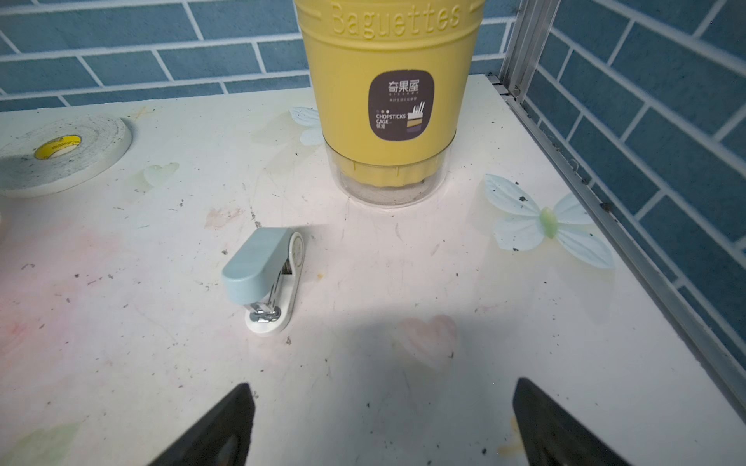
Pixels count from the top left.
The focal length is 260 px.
Measured sideways from the fingers, the position of the tape roll at (66, 154) is 12.7 inches left.
Seen from the wrist camera, the tape roll at (66, 154) sits off the gripper axis vertically, at 1.7 inches up.
For the TCP to aim directly at the small stapler at (262, 270), the required in-plane correction is 2.5 inches left and 0.5 inches up.
Judging by eye, the small stapler at (262, 270) is 5.6 inches from the camera.
